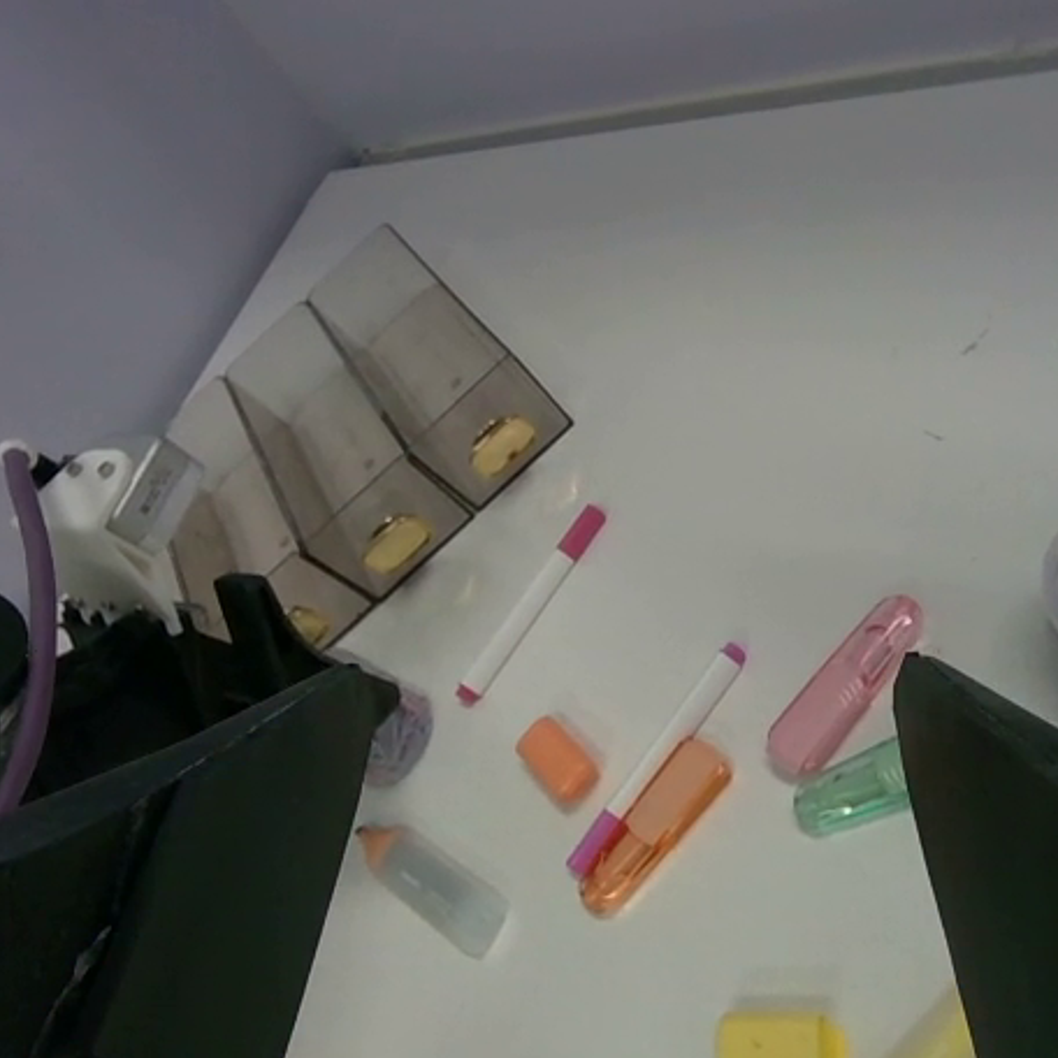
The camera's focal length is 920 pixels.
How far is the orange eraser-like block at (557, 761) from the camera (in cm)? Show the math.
Actual span ≈ 4.2 cm
Edge pixels: (526, 730), (589, 793)
Span in pixels = √((589 − 526)² + (793 − 730)²) = 89 px
Distance = focal length × actual span / span in pixels = 920 × 4.2 / 89 = 43.4 cm
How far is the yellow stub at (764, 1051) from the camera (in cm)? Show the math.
Actual span ≈ 4.6 cm
Edge pixels: (718, 1051), (848, 1051)
Span in pixels = 848 − 718 = 130 px
Distance = focal length × actual span / span in pixels = 920 × 4.6 / 130 = 32.6 cm
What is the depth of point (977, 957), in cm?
11.2
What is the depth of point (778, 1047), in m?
0.318
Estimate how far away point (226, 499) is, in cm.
66.9
